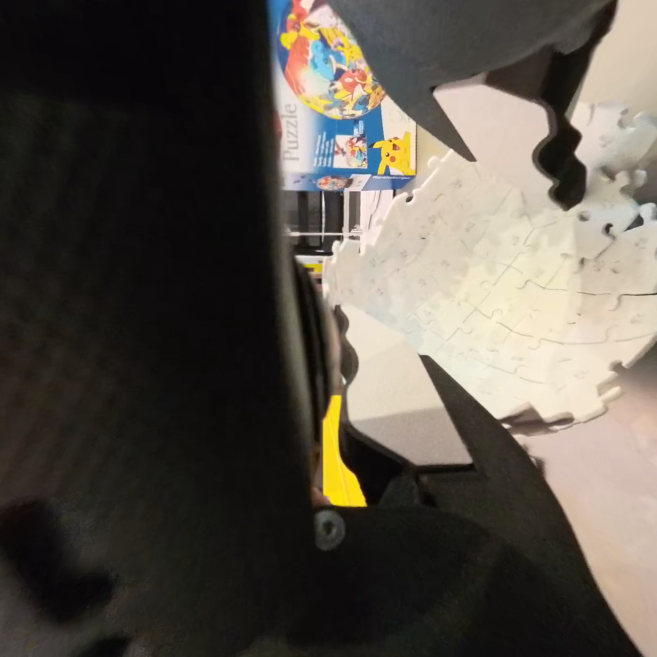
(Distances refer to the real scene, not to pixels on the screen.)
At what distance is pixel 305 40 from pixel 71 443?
0.38 metres

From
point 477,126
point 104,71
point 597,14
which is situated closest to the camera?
point 104,71

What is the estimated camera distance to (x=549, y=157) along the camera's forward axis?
9.2 centimetres

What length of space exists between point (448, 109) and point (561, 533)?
0.333 ft

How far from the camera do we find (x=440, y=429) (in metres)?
0.07

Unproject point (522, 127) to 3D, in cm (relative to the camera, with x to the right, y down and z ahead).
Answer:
(5.2, -5.3, 7.6)

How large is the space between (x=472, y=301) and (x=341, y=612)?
17.2cm

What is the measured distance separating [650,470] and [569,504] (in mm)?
51

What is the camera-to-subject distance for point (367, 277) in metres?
0.17

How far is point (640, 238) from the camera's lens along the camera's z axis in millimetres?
111

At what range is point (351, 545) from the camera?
0.05m

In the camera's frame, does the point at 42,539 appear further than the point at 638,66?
No

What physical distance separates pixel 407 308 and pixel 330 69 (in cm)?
26.6

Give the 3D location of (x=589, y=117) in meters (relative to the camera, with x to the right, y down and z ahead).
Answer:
(0.102, -0.082, 0.112)

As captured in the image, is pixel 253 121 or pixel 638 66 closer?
pixel 253 121

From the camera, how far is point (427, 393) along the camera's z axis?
0.262ft

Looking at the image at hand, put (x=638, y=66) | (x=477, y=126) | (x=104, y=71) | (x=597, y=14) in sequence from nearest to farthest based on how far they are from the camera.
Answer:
(x=104, y=71)
(x=597, y=14)
(x=477, y=126)
(x=638, y=66)

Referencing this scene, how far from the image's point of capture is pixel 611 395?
0.330 feet

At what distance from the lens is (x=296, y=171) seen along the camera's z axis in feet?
0.97

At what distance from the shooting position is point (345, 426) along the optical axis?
71 millimetres

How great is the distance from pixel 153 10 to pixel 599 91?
0.19 meters

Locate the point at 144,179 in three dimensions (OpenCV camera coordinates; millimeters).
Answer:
(-20, -16, 31)

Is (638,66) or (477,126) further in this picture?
(638,66)
